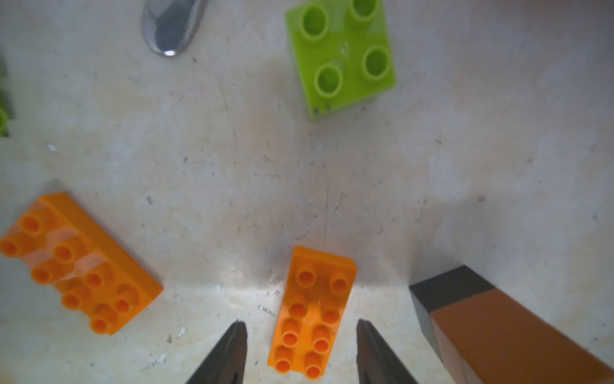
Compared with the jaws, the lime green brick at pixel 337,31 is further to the right in the image.
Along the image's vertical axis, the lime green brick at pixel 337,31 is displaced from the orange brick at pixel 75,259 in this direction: up.
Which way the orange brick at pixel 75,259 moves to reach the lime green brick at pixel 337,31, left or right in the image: right.
